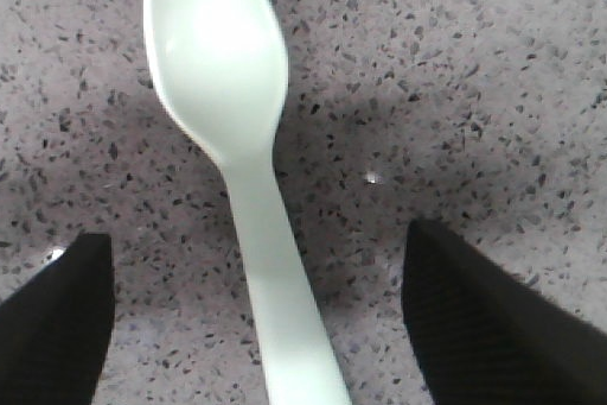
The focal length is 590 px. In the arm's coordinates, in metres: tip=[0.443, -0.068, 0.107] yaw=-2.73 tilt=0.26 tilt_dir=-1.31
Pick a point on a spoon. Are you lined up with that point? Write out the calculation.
Spoon: pixel (215, 46)
Spot straight below the gripper: (249, 228)
Error right in the image ≈ -0.009 m
Error up in the image ≈ 0.044 m
Image right, in the arm's axes = (cos(yaw), sin(yaw)) = (cos(-2.73), sin(-2.73)) = (-0.916, -0.400)
Image up, in the arm's axes = (-sin(yaw), cos(yaw)) = (0.400, -0.916)
Move = error right × image right + error up × image up = -0.009 × (-0.916, -0.400) + 0.044 × (0.400, -0.916) = (0.026, -0.037) m
New position = tip + move = (0.443, -0.068) + (0.026, -0.037) = (0.469, -0.105) m
Distance to move = √(0.026² + (-0.037)²) = 0.045 m
Lined up (within 0.02 m)? 0.045 ≥ 0.02, so no
